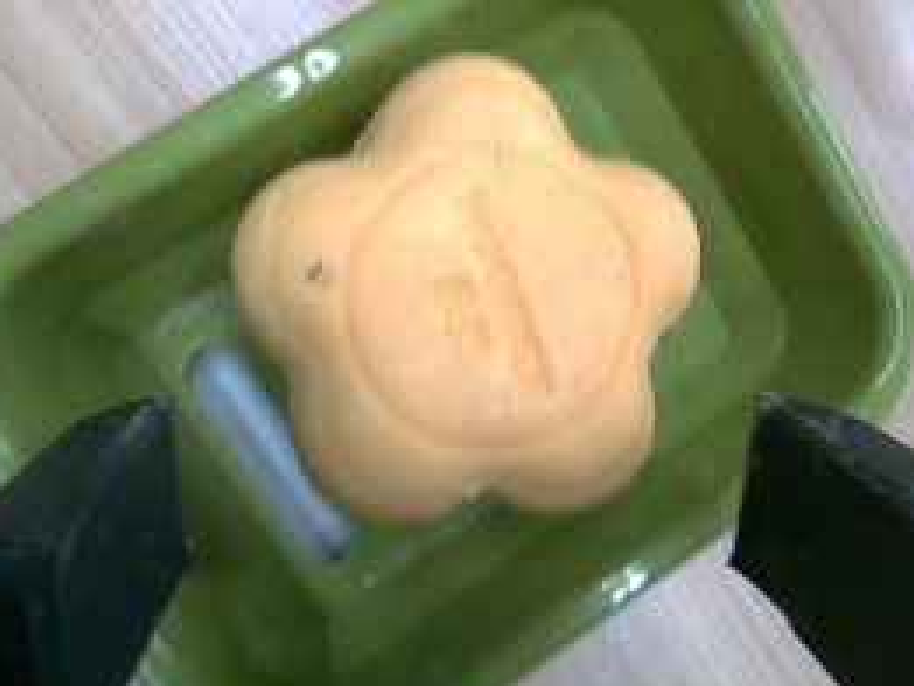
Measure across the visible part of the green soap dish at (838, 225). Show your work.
Real size ≈ 8.7 cm
Edges: (257, 70), (634, 596)
Apparent size = √((634 − 257)² + (596 − 70)²) = 647 px
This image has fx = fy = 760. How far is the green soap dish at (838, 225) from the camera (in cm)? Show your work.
Distance = focal length × real size ÷ apparent size = 760 × 8.7 ÷ 647 = 10.2 cm
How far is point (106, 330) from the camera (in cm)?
11.5
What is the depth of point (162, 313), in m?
0.120
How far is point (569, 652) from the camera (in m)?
0.146
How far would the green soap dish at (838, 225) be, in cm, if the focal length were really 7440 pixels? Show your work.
Distance = focal length × real size ÷ apparent size = 7440 × 8.7 ÷ 647 = 100.0 cm
